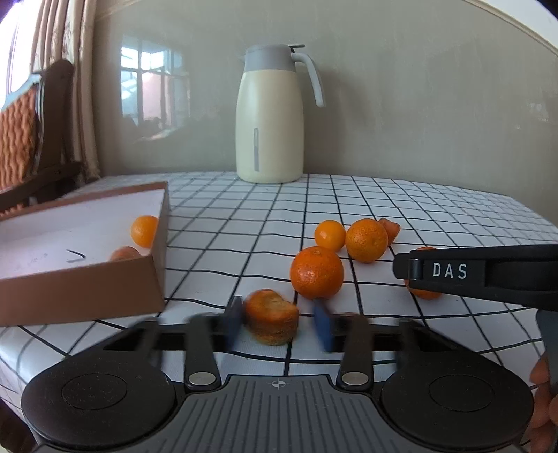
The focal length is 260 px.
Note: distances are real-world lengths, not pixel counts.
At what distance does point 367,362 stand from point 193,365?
5.1 cm

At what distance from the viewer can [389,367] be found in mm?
124

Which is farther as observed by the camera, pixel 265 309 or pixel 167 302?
pixel 167 302

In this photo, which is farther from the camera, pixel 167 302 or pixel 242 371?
pixel 167 302

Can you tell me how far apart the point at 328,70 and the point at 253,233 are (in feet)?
1.450

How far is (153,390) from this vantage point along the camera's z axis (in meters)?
0.052

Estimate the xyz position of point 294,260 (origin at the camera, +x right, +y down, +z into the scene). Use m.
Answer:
(0.011, 0.014, 0.187)

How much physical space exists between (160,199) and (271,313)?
262 millimetres

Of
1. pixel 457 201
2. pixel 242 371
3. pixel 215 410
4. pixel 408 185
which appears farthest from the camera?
pixel 408 185

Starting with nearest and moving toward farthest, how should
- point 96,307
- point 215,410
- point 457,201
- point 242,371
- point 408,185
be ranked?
point 215,410 < point 242,371 < point 96,307 < point 457,201 < point 408,185

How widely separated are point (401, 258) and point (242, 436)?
0.127 metres

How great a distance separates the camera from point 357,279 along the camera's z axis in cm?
20.9

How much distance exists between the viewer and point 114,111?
0.571m

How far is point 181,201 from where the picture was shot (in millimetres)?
394

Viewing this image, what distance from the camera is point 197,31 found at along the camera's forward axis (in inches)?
18.28

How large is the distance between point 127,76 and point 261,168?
0.511 m

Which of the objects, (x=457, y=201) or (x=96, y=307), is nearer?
(x=96, y=307)

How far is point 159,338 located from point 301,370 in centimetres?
8.3

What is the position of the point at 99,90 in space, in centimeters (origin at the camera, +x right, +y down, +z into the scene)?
(-53.6, -45.1, 54.3)

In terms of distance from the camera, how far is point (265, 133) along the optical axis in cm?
43.2

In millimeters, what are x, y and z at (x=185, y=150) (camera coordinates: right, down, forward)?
(-239, -232, 604)

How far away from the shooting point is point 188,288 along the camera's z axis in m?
0.197

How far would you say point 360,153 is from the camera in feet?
1.821
